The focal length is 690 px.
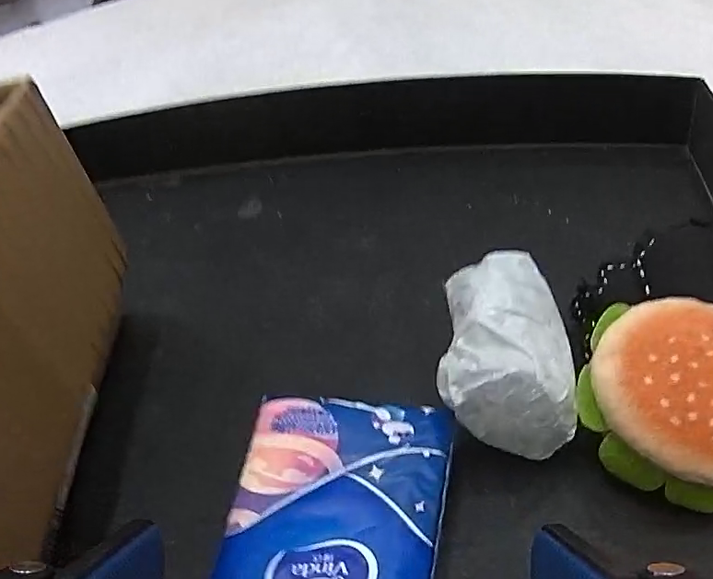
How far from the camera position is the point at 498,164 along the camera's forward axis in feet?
0.783

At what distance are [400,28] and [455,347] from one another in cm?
27.7

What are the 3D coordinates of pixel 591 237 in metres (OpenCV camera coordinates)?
(0.073, -0.018, 0.207)

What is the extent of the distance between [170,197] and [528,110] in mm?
135

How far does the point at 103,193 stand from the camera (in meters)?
0.264

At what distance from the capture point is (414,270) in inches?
8.10

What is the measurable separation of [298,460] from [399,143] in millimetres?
144

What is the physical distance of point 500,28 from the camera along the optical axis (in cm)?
36.0

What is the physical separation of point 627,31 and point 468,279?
262mm

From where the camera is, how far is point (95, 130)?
256 millimetres

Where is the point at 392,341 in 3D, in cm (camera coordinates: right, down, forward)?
(1.0, 1.4, 18.6)

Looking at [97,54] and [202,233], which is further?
[97,54]

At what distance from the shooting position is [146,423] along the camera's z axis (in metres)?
0.178

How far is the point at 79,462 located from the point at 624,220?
0.180 m

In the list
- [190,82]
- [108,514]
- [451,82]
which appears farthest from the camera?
[190,82]

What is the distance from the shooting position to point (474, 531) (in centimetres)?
14.2

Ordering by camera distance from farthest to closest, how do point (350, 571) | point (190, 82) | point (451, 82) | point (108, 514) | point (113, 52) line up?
point (113, 52), point (190, 82), point (451, 82), point (108, 514), point (350, 571)

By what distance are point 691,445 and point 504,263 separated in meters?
0.059

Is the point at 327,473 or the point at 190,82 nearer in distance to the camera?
the point at 327,473

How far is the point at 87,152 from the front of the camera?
26.1cm

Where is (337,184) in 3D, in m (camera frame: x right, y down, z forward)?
(-0.007, -0.037, 0.242)

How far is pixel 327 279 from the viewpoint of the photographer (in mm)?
208

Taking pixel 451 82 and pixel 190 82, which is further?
pixel 190 82
